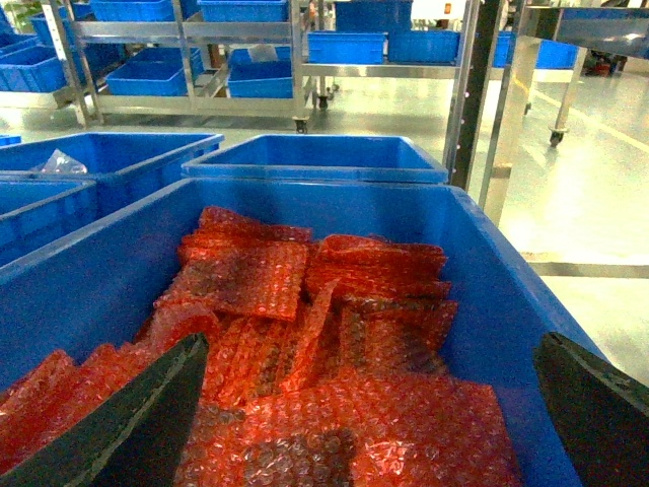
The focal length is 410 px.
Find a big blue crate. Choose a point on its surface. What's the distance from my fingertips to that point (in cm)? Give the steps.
Where the fingertips would meet: pixel (367, 344), depth ~ 10.1 cm
Big blue crate: pixel (296, 154), depth ~ 95.4 cm
Forward = object depth - fingertip depth = 95.4 - 10.1 = 85.3 cm
Right of the fingertips ~ -9.0 cm
Down from the fingertips ~ -25.2 cm
Straight-line distance = sqrt(forward**2 + right**2 + down**2) = sqrt(85.3**2 + (-9.0)**2 + (-25.2)**2) = 89.4 cm
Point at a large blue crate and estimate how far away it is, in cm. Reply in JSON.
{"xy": [136, 152], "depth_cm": 97.6}
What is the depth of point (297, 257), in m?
0.432
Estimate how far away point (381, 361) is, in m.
0.335
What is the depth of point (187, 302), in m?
0.373
